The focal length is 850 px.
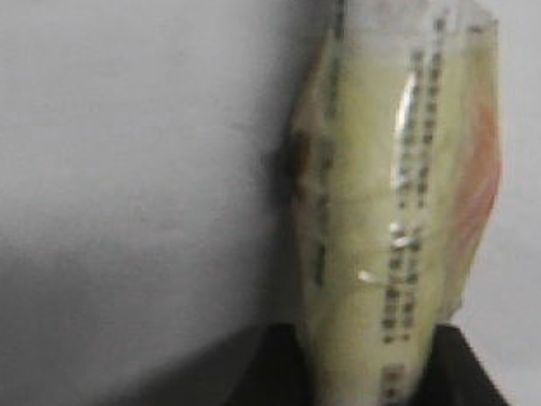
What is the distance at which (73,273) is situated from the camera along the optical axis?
0.421ft

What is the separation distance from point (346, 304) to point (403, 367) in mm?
11

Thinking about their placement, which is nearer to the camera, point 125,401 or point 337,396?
point 337,396

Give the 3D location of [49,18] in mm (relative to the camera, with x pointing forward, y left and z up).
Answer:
(114, 29, 24)

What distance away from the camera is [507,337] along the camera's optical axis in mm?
137

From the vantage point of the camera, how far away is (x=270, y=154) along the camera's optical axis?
12.3 centimetres

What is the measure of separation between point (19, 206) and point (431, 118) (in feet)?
0.207

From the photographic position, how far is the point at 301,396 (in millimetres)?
97

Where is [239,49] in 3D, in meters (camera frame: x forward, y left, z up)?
(0.117, 0.004, 0.021)

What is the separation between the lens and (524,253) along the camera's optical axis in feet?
0.432

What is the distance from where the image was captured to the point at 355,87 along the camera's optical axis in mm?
88

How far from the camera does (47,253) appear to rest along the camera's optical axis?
0.127 metres

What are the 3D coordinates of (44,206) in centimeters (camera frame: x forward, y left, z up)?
(12.4, 3.1, 0.0)

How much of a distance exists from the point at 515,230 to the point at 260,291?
4.1cm

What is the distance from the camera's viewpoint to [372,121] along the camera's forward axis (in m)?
0.089

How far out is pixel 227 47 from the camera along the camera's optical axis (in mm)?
117

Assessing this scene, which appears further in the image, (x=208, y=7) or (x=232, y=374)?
(x=232, y=374)

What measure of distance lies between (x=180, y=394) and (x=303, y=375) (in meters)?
0.042

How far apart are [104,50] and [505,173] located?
6.0 centimetres

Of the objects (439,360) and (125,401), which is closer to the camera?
(439,360)
